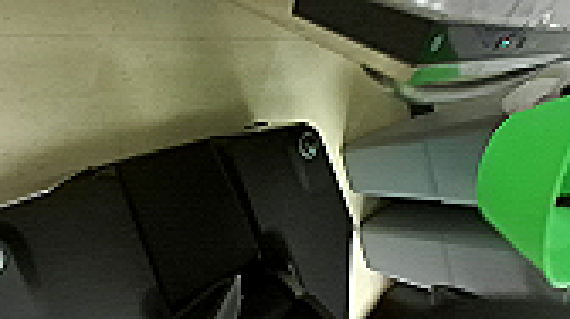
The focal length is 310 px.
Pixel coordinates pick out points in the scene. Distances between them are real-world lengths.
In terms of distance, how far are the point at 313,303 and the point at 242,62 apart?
2.338ft

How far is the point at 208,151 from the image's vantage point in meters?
0.584

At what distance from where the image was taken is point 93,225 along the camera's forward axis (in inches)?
16.67

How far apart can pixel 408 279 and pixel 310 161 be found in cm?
66.7

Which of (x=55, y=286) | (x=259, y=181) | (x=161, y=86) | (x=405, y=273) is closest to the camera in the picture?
(x=55, y=286)

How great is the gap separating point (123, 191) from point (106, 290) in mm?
135

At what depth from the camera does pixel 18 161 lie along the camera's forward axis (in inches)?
24.12

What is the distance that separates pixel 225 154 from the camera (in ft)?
1.912

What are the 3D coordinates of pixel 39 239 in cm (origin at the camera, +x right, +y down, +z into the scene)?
(-31.2, 10.1, 39.0)

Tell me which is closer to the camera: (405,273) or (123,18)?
(123,18)

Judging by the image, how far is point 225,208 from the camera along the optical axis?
0.564 meters

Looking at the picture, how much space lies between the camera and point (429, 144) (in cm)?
86.3

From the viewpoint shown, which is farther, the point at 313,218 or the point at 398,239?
the point at 398,239

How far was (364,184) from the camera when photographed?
109.3 centimetres

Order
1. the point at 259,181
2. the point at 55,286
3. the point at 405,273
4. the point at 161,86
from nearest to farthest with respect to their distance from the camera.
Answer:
1. the point at 55,286
2. the point at 259,181
3. the point at 161,86
4. the point at 405,273

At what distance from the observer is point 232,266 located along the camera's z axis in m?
0.539

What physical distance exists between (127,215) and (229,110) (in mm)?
495

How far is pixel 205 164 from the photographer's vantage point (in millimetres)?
572

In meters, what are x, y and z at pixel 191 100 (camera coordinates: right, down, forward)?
(-0.251, -0.160, 0.828)

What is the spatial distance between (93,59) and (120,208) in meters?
0.448

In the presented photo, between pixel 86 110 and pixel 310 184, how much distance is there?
1.728 feet

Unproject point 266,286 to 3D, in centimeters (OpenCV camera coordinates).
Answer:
(-2.9, 19.6, 47.5)

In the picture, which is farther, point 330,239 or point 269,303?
point 330,239
